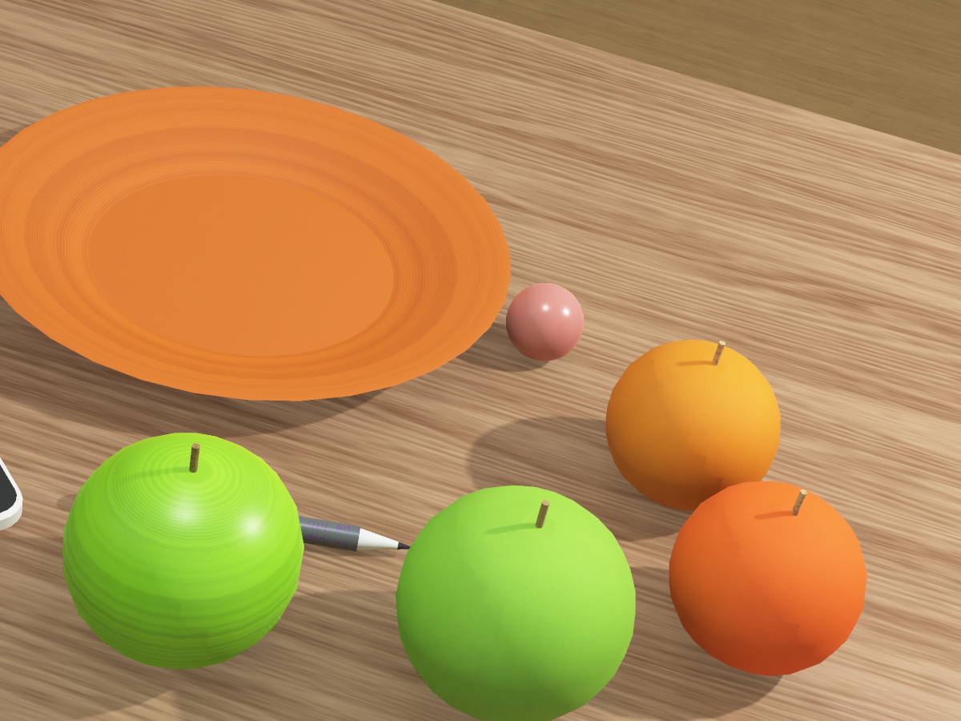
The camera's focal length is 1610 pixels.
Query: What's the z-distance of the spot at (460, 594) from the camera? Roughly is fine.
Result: Roughly 50 centimeters.
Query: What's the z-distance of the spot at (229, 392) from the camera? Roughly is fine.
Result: Roughly 61 centimeters.
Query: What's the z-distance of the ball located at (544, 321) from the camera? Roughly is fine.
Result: Roughly 68 centimeters.
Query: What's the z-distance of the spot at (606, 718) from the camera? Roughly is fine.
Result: Roughly 55 centimeters.
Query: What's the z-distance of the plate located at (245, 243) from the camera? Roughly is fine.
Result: Roughly 72 centimeters.
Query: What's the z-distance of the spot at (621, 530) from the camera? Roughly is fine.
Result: Roughly 62 centimeters.
